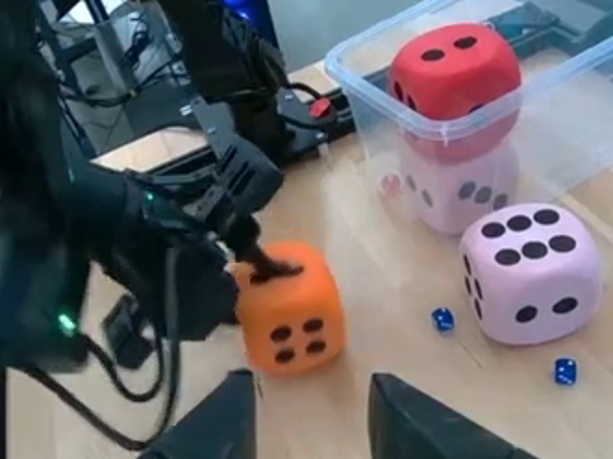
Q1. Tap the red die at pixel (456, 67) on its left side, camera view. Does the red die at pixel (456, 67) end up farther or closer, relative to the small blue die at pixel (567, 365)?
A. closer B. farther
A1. A.

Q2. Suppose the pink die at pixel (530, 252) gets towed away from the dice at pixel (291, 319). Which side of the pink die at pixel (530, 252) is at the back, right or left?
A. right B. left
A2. B.

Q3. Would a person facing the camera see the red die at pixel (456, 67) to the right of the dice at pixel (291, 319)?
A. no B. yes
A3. A.

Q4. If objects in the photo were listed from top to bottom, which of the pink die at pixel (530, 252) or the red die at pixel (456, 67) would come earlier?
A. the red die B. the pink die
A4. A.

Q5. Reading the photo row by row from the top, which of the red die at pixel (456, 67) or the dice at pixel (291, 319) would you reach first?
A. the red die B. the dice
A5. A.

